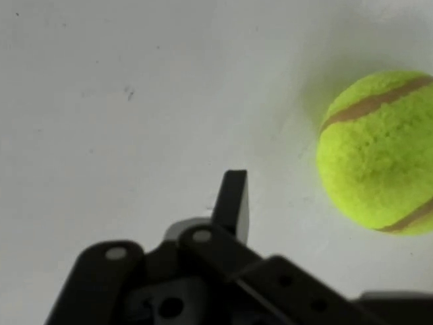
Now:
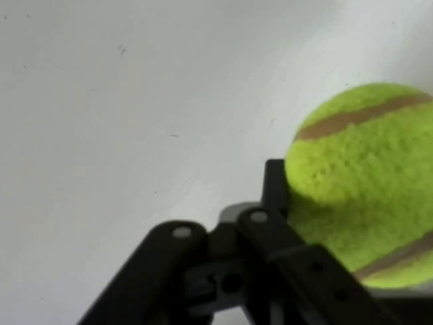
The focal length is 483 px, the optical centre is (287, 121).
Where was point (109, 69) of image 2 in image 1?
[111, 126]
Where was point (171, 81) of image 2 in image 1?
[202, 139]
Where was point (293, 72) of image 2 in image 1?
hidden
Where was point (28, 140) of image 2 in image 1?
[6, 222]
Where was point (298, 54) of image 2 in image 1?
hidden
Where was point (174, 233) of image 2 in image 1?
on the gripper
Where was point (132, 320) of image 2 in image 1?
on the gripper
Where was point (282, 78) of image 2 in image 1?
hidden
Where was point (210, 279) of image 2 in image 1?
on the gripper
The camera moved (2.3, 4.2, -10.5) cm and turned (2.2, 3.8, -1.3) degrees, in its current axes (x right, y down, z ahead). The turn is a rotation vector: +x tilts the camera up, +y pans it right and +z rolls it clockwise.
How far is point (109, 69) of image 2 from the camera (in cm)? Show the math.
Same point in image 1: (111, 126)
Lens distortion: small
With the camera's turn undone = (111, 126) rotated by (-2.2, -3.8, 1.3) degrees = (73, 140)
Disparity in y = 140 - 69 = 71 px
Pixels from centre = 140 - 121 = 19 px
Depth = (focal length * move down - pixels from centre * move ahead) / disparity = (483 * 4.2 - 19 * (-10.5)) / 71 = (2028.6 - (-199.5)) / 71 = 2228.1 / 71 = 31.4 cm
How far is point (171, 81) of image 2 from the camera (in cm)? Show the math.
Same point in image 1: (202, 139)
Lens distortion: small
With the camera's turn undone = (202, 139) rotated by (-2.2, -3.8, 1.3) degrees = (168, 156)
Disparity in y = 156 - 81 = 75 px
Pixels from centre = 156 - 121 = 35 px
Depth = (focal length * move down - pixels from centre * move ahead) / disparity = (483 * 4.2 - 35 * (-10.5)) / 75 = (2028.6 - (-367.5)) / 75 = 2396.1 / 75 = 31.9 cm
